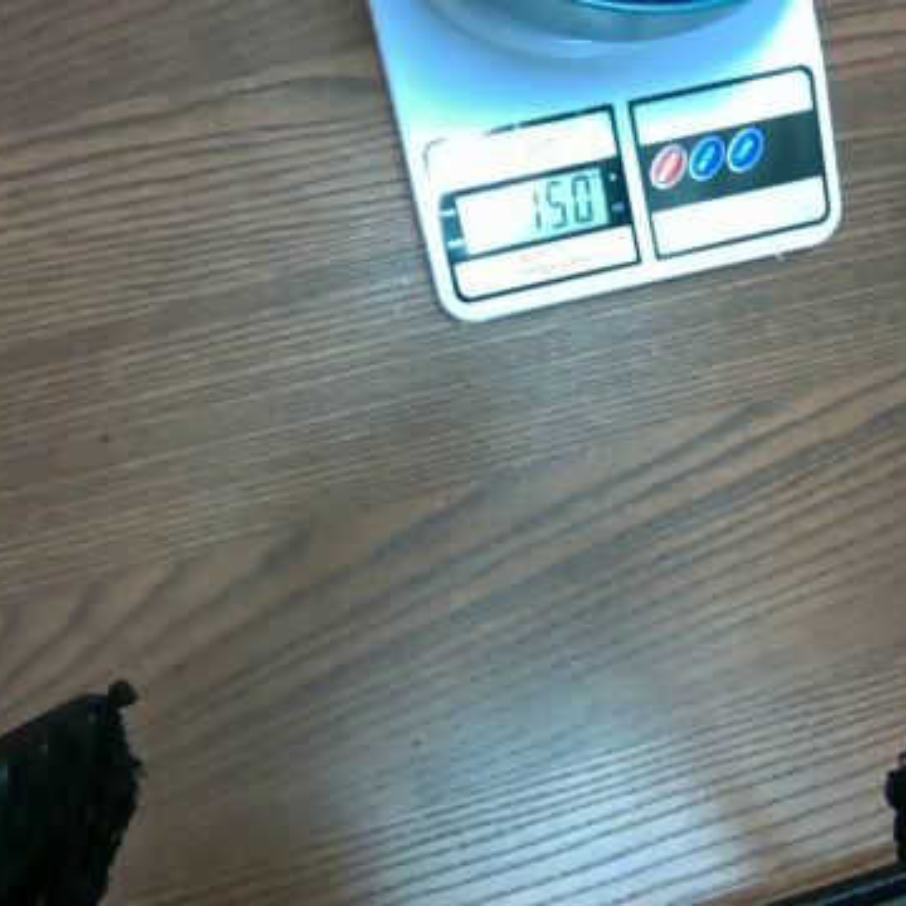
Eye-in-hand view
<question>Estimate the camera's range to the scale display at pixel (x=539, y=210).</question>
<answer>29 centimetres or so.</answer>
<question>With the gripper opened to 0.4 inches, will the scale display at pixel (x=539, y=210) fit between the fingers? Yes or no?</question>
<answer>no</answer>
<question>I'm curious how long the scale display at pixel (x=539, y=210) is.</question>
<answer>Estimated 5 centimetres.</answer>
